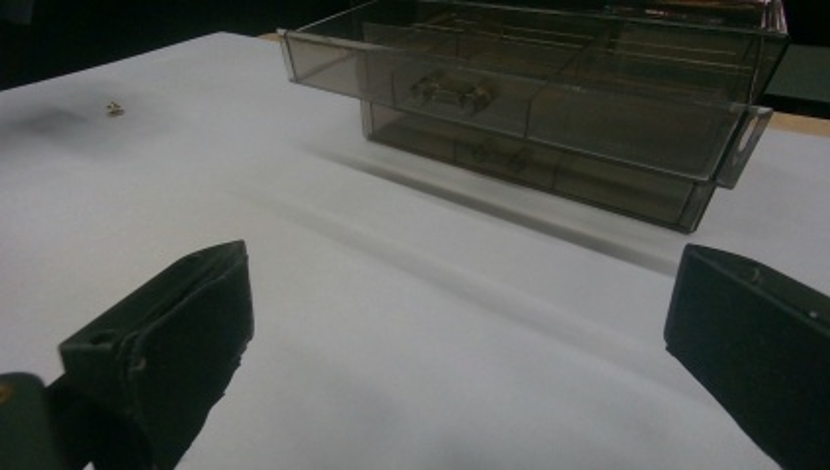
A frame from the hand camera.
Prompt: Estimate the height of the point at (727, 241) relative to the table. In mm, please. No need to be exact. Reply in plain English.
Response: Its height is 0mm.

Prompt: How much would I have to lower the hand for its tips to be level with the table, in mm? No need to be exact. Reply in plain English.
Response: I'd estimate 80mm.

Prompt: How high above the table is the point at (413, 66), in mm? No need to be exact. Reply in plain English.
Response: It's 87mm up.

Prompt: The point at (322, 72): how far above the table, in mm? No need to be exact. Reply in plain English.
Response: Its height is 76mm.

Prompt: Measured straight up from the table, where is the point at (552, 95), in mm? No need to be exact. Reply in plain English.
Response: It's 85mm up.

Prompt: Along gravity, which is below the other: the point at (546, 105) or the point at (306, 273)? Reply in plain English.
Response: It's the point at (306, 273).

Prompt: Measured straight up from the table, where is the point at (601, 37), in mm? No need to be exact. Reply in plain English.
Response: It's 71mm up.

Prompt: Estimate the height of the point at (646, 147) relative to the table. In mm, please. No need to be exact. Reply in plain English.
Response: Its height is 73mm.

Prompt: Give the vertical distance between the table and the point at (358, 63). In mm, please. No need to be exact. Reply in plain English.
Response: It's 85mm up.

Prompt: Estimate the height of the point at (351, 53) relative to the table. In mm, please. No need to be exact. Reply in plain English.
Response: It's 89mm up.

